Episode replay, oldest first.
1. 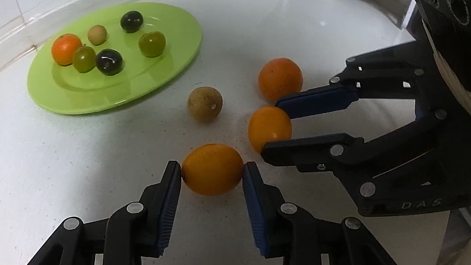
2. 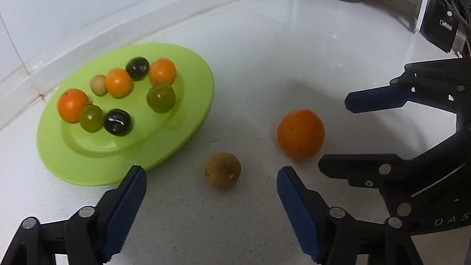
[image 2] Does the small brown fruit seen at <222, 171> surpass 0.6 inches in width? Yes
